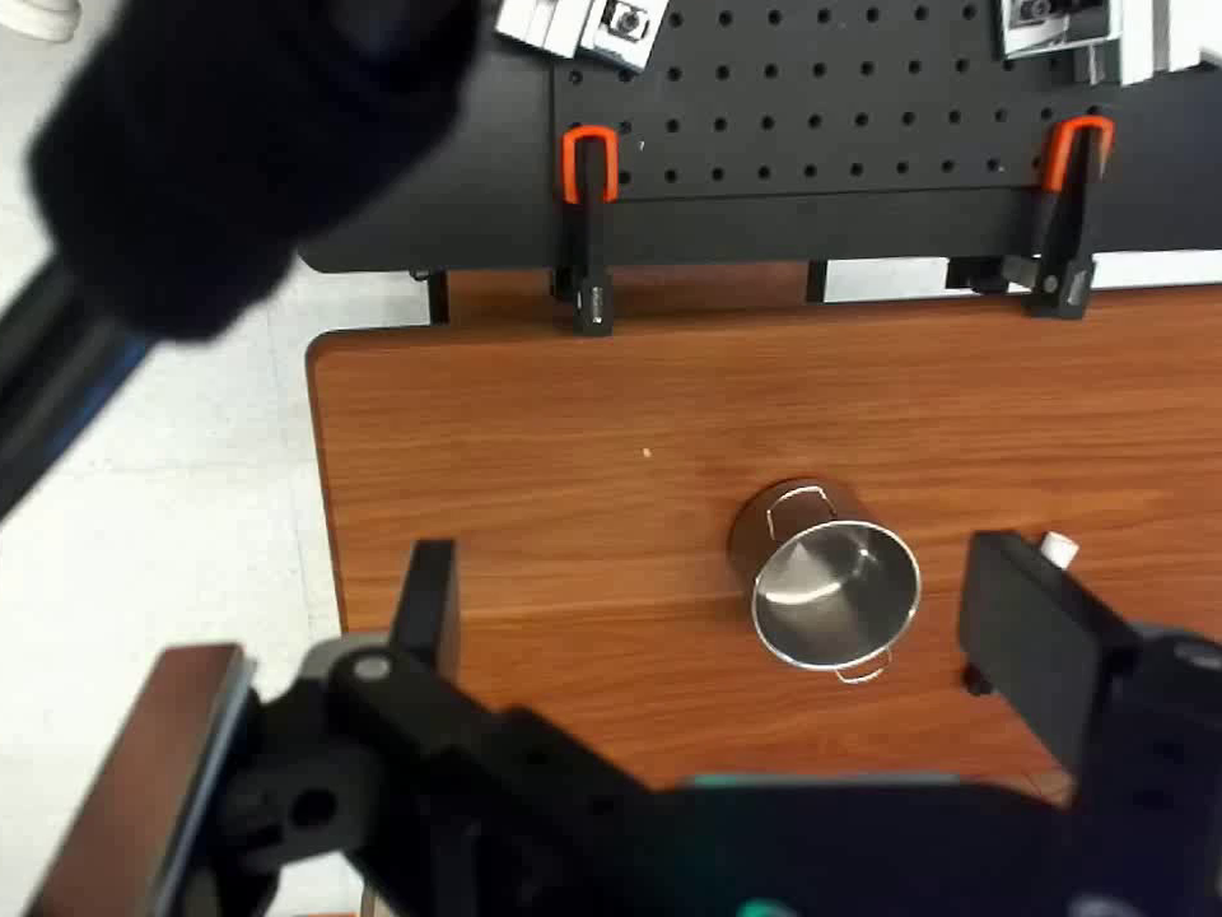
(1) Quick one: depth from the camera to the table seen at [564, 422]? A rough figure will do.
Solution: From the viewpoint of this photo, the table seen at [564, 422] is 55 cm away.
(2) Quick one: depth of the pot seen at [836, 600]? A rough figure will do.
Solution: From the viewpoint of this photo, the pot seen at [836, 600] is 59 cm away.
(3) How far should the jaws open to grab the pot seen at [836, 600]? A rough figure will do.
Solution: The width of the pot seen at [836, 600] is 12 cm.
